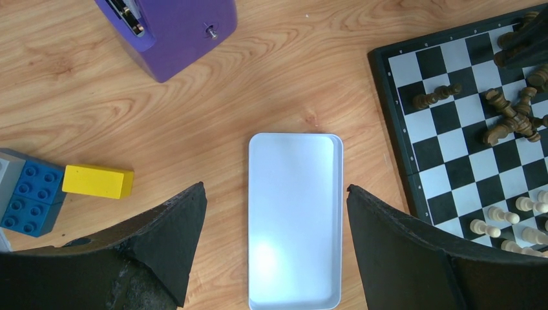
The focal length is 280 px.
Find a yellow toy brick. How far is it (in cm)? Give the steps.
Location: (90, 180)
Edges: (96, 196), (99, 166)
Apparent size = sqrt((99 - 96)^2 + (196 - 166)^2) = 30 px
Physical size: about 2.7 cm
Distance = focal length * physical size / apparent size = 280 * 2.7 / 30 = 25.2 cm
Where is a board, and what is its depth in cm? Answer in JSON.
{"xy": [464, 175], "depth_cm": 31.4}
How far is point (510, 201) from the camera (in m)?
0.322
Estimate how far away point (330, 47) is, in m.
0.307
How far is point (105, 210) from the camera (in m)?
0.279
